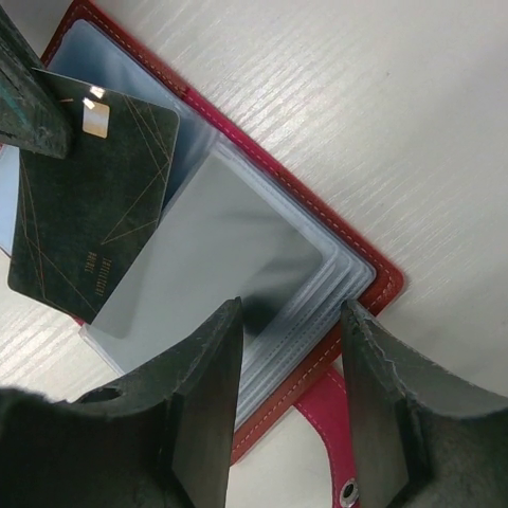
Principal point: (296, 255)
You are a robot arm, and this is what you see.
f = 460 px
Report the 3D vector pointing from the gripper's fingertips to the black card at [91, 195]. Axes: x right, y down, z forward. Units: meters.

(-0.070, -0.038, 0.010)

